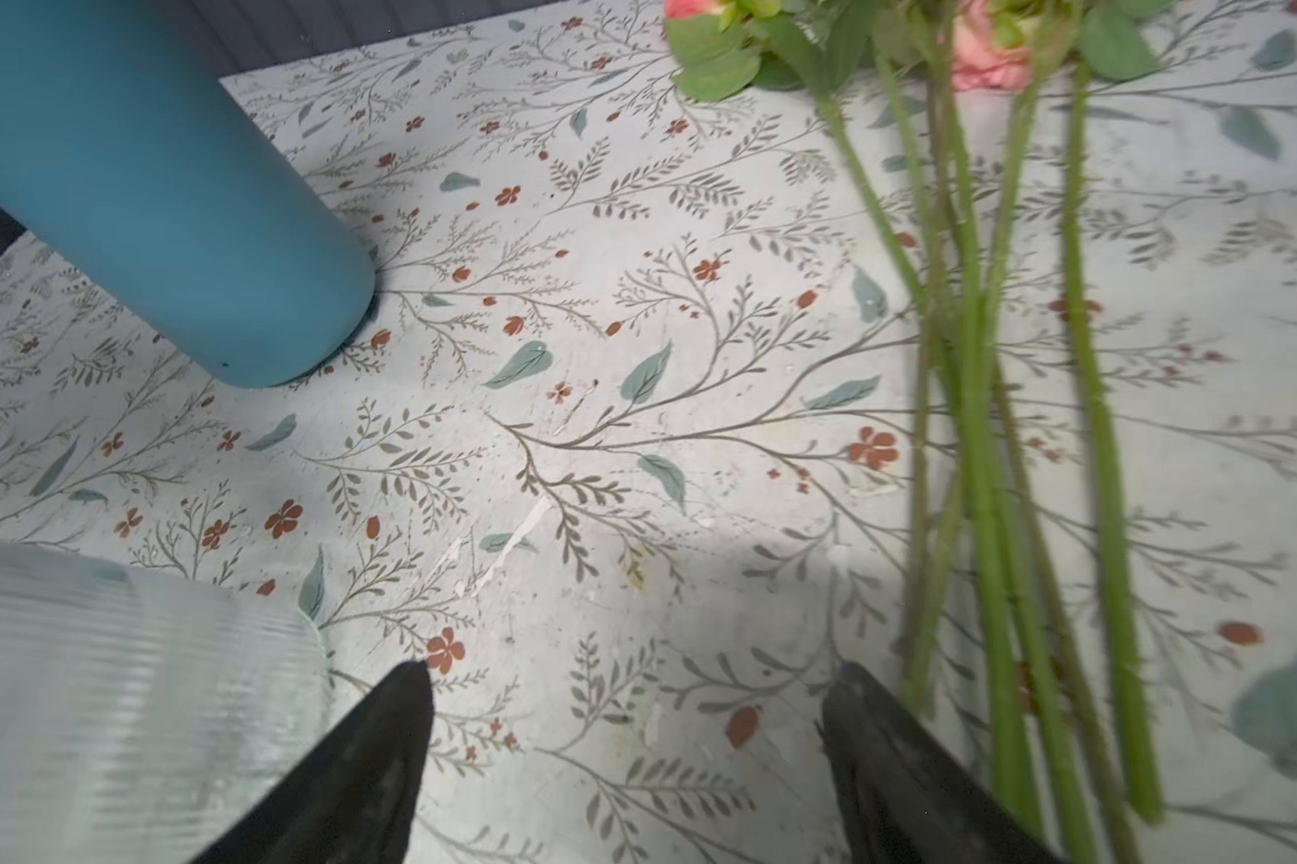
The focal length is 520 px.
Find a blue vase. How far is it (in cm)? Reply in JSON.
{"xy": [76, 110], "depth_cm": 17.0}
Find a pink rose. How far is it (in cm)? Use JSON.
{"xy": [985, 66], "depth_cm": 24.3}
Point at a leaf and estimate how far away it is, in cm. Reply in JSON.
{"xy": [280, 433], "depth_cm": 25.4}
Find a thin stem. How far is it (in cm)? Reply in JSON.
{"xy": [1133, 726], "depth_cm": 12.5}
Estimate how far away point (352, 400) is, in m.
0.254
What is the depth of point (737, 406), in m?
0.200
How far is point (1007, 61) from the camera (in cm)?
24.2
